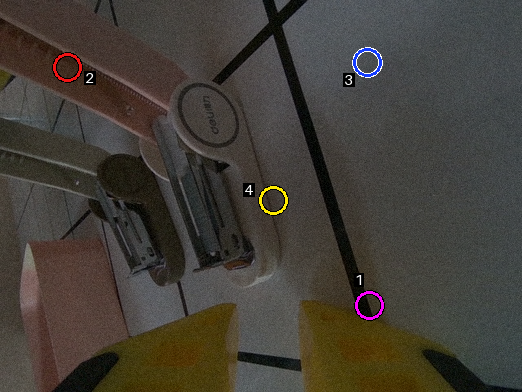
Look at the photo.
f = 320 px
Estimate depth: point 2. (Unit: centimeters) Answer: around 9.0 cm
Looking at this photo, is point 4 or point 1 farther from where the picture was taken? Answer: point 4
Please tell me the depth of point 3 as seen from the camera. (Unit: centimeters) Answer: around 7.4 cm
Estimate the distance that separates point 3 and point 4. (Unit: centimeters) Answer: around 4.7 cm
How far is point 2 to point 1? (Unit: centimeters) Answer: around 10.5 cm
